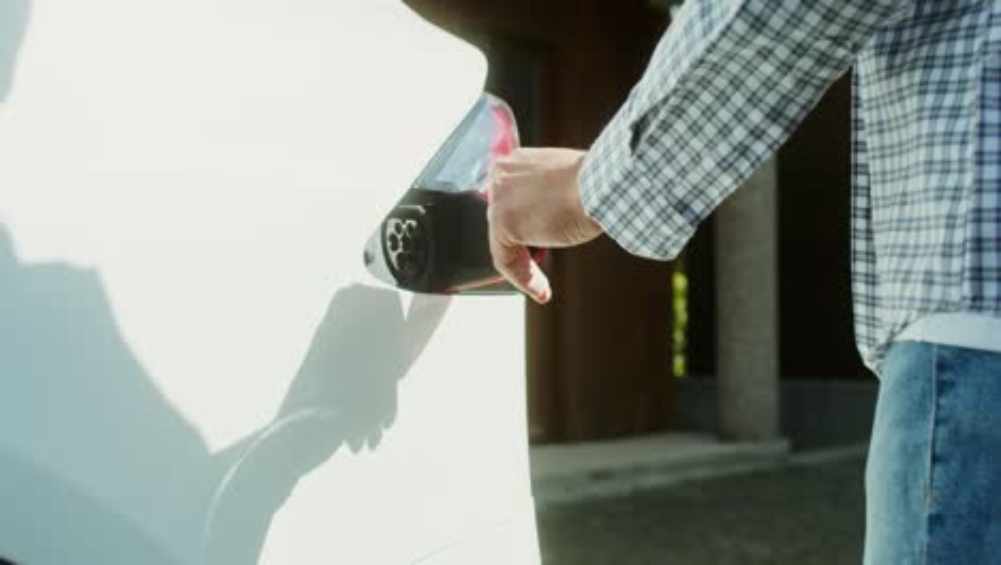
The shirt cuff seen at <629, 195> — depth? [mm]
about 1698mm
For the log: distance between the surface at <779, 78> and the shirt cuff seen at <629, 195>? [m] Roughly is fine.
about 0.17m
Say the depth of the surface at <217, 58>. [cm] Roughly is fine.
about 180cm
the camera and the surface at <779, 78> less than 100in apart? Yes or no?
yes
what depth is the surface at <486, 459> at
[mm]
about 2069mm
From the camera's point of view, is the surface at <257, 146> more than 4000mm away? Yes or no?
no
